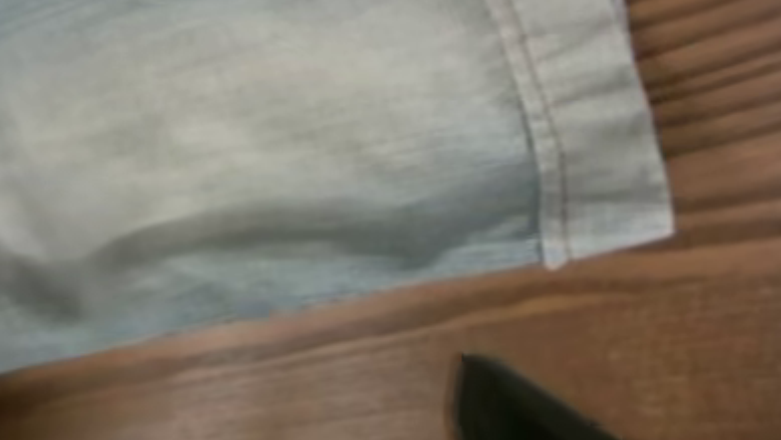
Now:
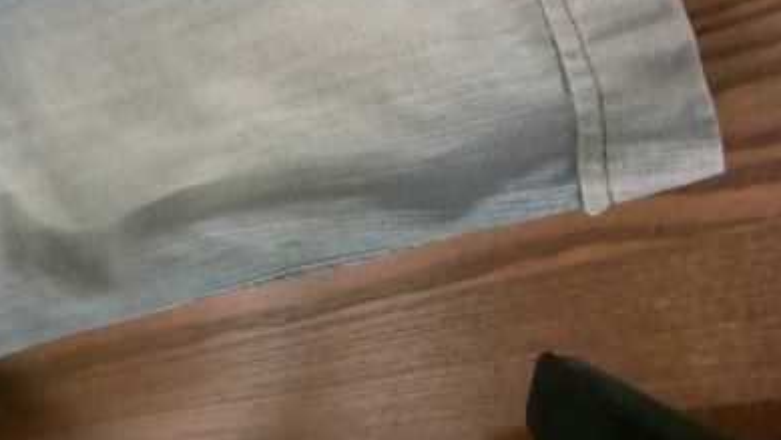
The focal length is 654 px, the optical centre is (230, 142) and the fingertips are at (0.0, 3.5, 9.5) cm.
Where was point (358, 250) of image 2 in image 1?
[327, 292]
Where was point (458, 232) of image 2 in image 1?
[424, 279]
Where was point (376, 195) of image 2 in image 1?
[347, 240]
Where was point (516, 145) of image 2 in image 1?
[482, 199]
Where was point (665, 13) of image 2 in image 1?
[623, 83]
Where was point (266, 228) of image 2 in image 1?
[238, 266]
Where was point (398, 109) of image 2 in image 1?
[371, 158]
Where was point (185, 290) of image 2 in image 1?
[157, 324]
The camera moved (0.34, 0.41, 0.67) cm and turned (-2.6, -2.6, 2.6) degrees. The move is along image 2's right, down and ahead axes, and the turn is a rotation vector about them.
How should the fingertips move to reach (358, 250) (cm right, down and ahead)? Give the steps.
In image 1: (327, 292)
Lens distortion: small
Without the rotation = (327, 292) rotated by (2.6, 2.6, -2.6) degrees = (363, 257)
Shift in y = 257 − 250 = 7 px, too small to triangulate
Estimated depth ≈ 23.0 cm
Right of the camera = (x − centre x) × depth ÷ focal length = (358 − 230) × 23.0 ÷ 654 = 4.5 cm
Down from the camera = (y − centre y) × depth ÷ focal length = (250 − 142) × 23.0 ÷ 654 = 3.8 cm
Offset = (right, down, depth) − fingertips = (4.5, 3.8, 23.0) − (0.0, 3.5, 9.5) = (4.5, 0.3, 13.5) cm
If I closed now, would that point be between the fingertips? no
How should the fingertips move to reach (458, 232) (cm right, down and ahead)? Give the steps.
In image 1: (424, 279)
Lens distortion: small
Without the rotation = (424, 279) rotated by (2.6, 2.6, -2.6) degrees = (460, 240)
Shift in y = 240 − 232 = 8 px, too small to triangulate
Estimated depth ≈ 20.7 cm
Right of the camera = (x − centre x) × depth ÷ focal length = (458 − 230) × 20.7 ÷ 654 = 7.2 cm
Down from the camera = (y − centre y) × depth ÷ focal length = (232 − 142) × 20.7 ÷ 654 = 2.8 cm
Offset = (right, down, depth) − fingertips = (7.2, 2.8, 20.7) − (0.0, 3.5, 9.5) = (7.2, -0.7, 11.2) cm
If I closed now, would that point be between the fingertips? no
